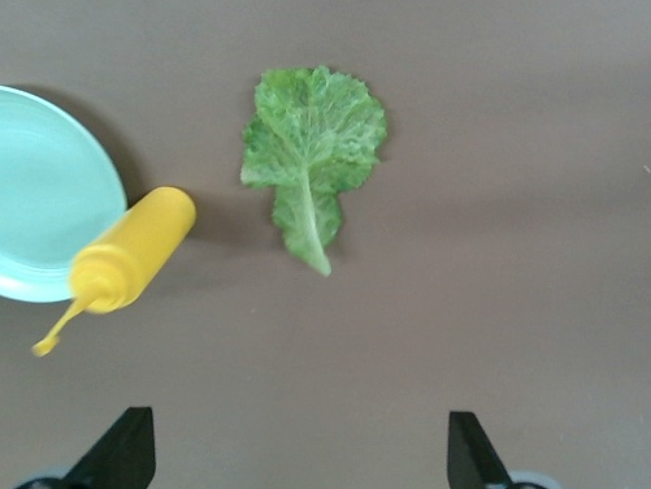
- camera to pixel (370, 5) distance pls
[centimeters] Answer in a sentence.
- Pixel (370, 5) sits 38.4 cm from the camera.
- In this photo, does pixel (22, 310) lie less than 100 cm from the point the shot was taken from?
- yes
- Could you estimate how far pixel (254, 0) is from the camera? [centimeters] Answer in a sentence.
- From where the picture was taken, pixel (254, 0) is about 38.8 cm away.
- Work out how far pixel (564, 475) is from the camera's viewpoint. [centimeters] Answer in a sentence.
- Relative to the camera, pixel (564, 475) sits at a depth of 57.0 cm.
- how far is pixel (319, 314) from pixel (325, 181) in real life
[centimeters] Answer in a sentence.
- The distance separating pixel (325, 181) and pixel (319, 314) is roughly 14.1 cm.
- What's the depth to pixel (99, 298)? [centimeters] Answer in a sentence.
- The estimated depth of pixel (99, 298) from the camera is 32.5 cm.
